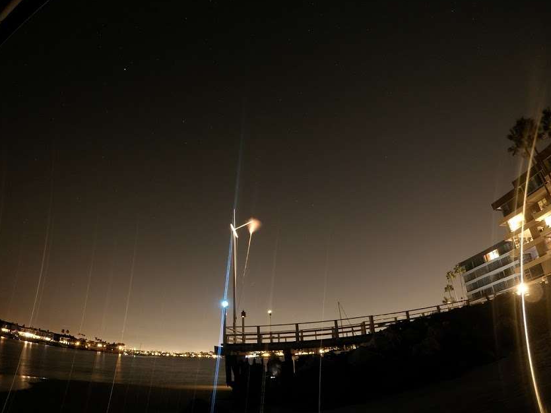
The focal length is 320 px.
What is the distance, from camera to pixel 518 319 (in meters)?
18.2

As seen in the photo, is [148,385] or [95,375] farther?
[95,375]

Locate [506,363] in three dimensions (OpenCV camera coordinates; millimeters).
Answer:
(9513, 6485, 13816)

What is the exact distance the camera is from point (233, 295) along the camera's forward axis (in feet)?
82.3

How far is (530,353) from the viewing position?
14.2m

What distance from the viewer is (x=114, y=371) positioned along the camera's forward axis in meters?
60.0

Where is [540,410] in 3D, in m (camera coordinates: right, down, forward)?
(5.52, 4.28, 7.04)

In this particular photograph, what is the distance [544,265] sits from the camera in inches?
2039

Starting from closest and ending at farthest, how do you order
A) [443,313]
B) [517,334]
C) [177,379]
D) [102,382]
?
1. [517,334]
2. [443,313]
3. [102,382]
4. [177,379]

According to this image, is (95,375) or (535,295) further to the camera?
(95,375)

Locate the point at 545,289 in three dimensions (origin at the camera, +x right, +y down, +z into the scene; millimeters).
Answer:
(17706, 5477, 22047)

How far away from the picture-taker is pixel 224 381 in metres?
50.6

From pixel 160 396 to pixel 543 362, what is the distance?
931 inches

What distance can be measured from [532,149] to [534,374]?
4206 cm

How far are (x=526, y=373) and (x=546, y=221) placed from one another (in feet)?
177

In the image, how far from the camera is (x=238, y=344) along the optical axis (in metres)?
23.8

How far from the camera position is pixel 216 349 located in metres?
25.6

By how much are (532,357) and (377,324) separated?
10.2 metres

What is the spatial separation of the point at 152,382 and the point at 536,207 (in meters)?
63.9

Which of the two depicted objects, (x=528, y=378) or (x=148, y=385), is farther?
(x=148, y=385)

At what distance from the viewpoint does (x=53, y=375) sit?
112 ft

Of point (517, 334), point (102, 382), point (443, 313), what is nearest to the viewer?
point (517, 334)

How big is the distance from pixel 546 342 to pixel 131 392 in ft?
88.9
